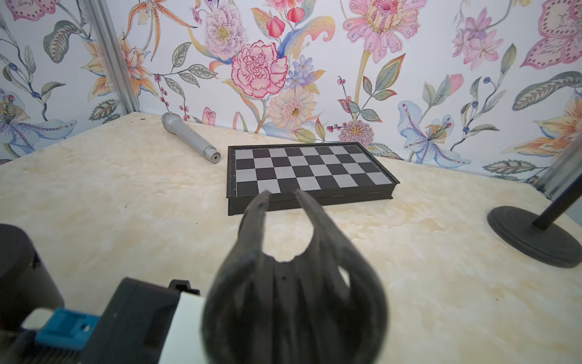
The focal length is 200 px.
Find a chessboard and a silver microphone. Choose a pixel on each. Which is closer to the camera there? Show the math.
Chessboard: at (336, 171), depth ≈ 40.8 cm
Silver microphone: at (172, 123), depth ≈ 51.1 cm
Comparison: 40.8 < 51.1
Closer: chessboard
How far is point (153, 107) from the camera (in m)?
0.655
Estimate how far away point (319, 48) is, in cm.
47.8
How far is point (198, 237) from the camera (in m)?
0.309
